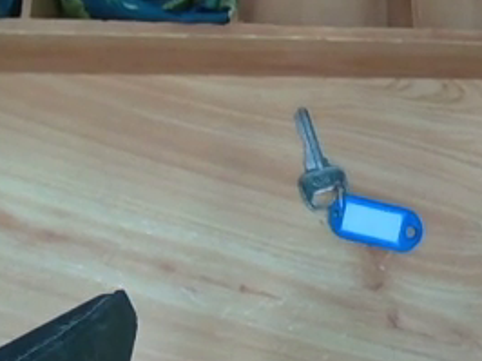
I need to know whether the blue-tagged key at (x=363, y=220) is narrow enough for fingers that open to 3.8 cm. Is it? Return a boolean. True
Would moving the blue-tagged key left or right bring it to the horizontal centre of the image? left
